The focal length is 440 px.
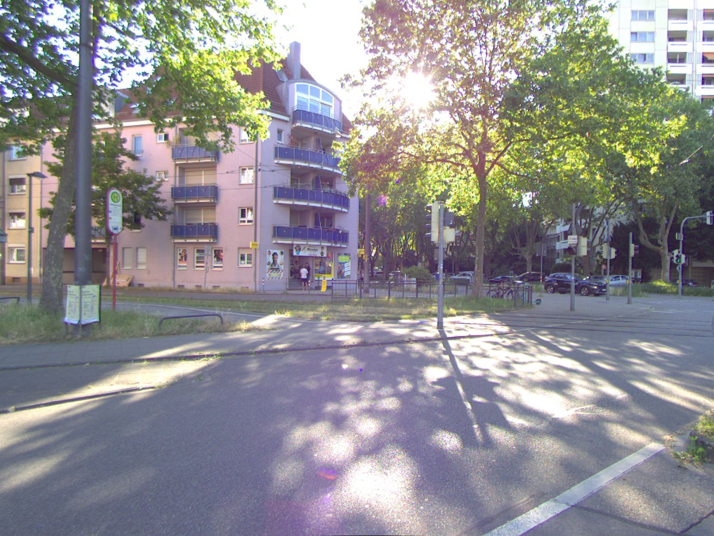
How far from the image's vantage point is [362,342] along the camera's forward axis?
9.57m

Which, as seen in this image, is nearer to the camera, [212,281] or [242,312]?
[242,312]

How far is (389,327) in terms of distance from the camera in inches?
457

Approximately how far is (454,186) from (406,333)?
54.2ft

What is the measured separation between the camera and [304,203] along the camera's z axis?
3329 cm

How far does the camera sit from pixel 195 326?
38.1 feet

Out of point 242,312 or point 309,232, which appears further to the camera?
point 309,232

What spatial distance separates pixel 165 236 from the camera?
33.2 m

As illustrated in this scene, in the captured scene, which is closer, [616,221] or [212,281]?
[212,281]

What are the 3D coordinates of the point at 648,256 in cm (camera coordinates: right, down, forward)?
(3459, -132, 5083)

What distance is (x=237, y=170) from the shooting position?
31478 millimetres

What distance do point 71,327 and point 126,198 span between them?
70.5 ft

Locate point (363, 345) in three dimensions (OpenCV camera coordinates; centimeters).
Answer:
(13, 156, 929)

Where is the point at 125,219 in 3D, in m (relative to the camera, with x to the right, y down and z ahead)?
(-15.62, -3.18, 30.34)

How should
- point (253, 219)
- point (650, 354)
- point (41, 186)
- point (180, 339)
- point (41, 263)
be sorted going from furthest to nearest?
point (41, 186) > point (253, 219) > point (41, 263) > point (180, 339) > point (650, 354)

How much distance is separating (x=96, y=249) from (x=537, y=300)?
3959 centimetres

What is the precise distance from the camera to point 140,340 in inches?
382

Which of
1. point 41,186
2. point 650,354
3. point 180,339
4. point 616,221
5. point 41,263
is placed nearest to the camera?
point 650,354

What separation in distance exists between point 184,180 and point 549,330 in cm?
2951

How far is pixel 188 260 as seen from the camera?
107 feet

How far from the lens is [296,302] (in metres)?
19.2

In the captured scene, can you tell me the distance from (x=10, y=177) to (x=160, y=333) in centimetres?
3753

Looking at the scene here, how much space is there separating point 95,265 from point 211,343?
39.5 m
